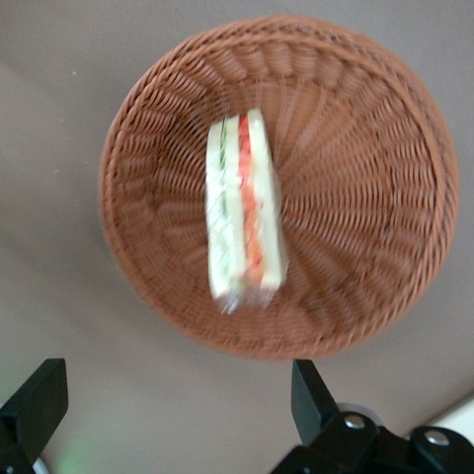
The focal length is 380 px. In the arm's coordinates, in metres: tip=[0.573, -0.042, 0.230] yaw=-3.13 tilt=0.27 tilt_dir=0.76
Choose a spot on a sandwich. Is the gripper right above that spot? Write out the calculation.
Sandwich: at (243, 222)
Spot straight below the gripper: (225, 260)
Offset right in the picture ≈ 0.010 m
Offset up in the picture ≈ 0.024 m
Picture right, in the arm's axes = (cos(yaw), sin(yaw)) = (cos(-3.13), sin(-3.13)) = (-1.000, -0.012)
Picture up, in the arm's axes = (-sin(yaw), cos(yaw)) = (0.012, -1.000)
Move = offset right · picture right + offset up · picture up = 0.010 · (-1.000, -0.012) + 0.024 · (0.012, -1.000) = (-0.010, -0.024) m
New position = tip + move = (0.573, -0.042) + (-0.010, -0.024) = (0.563, -0.066) m
Distance to move = √((-0.010)² + (-0.024)²) = 0.026 m
Lined up (within 0.02 m)? 0.026 ≥ 0.02, so no
